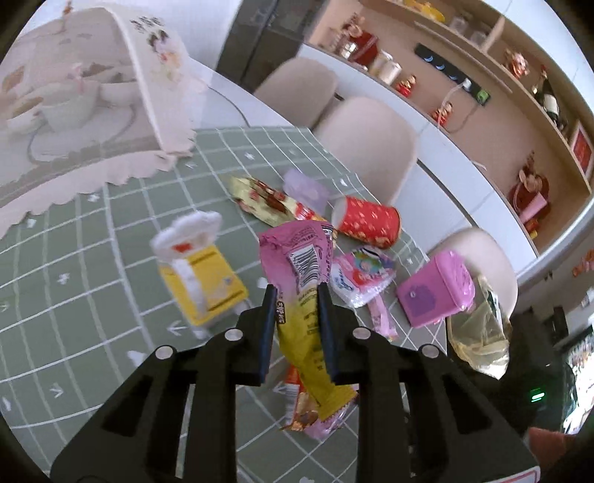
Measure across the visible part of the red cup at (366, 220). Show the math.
True span ≈ 5.4 cm
Edges: (361, 240), (371, 202)
Span in the image = √((371 - 361)² + (240 - 202)²) = 39 px
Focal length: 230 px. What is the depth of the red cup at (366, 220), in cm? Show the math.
Depth = focal length · true span / span in the image = 230 · 5.4 / 39 = 31.8 cm
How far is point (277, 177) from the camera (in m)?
0.34
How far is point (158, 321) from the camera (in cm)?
16.0
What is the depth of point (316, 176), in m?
0.39
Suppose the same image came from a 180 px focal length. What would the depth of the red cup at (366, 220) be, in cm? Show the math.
Depth = focal length · true span / span in the image = 180 · 5.4 / 39 = 24.9 cm
